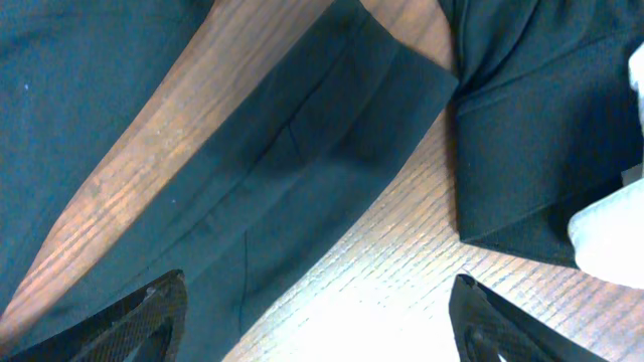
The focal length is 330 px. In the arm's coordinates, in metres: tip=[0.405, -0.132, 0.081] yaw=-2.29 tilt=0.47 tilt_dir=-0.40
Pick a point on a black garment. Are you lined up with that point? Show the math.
Black garment: at (280, 181)
Going straight down, the gripper lands at: (344, 243)
Offset right in the image ≈ -0.037 m
Offset up in the image ≈ 0.035 m
Image right, in the arm's axes = (cos(yaw), sin(yaw)) = (cos(-2.29), sin(-2.29)) = (-0.659, -0.752)
Image up, in the arm's axes = (-sin(yaw), cos(yaw)) = (0.752, -0.659)
Move = offset right × image right + offset up × image up = -0.037 × (-0.659, -0.752) + 0.035 × (0.752, -0.659) = (0.051, 0.005) m
Goal = tip + move = (0.405, -0.132) + (0.051, 0.005) = (0.456, -0.127) m
Distance to move = √(0.051² + 0.005²) = 0.051 m
Lined up (within 0.02 m)? 0.051 ≥ 0.02, so no
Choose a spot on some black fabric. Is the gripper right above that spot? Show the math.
Black fabric: at (91, 51)
Going straight down, the gripper lands at: (344, 243)
Offset right in the image ≈ -0.164 m
Offset up in the image ≈ 0.119 m
Image right, in the arm's axes = (cos(yaw), sin(yaw)) = (cos(-2.29), sin(-2.29)) = (-0.659, -0.752)
Image up, in the arm's axes = (-sin(yaw), cos(yaw)) = (0.752, -0.659)
Move = offset right × image right + offset up × image up = -0.164 × (-0.659, -0.752) + 0.119 × (0.752, -0.659) = (0.198, 0.045) m
Goal = tip + move = (0.405, -0.132) + (0.198, 0.045) = (0.603, -0.087) m
Distance to move = √(0.198² + 0.045²) = 0.203 m
Lined up (within 0.02 m)? 0.203 ≥ 0.02, so no
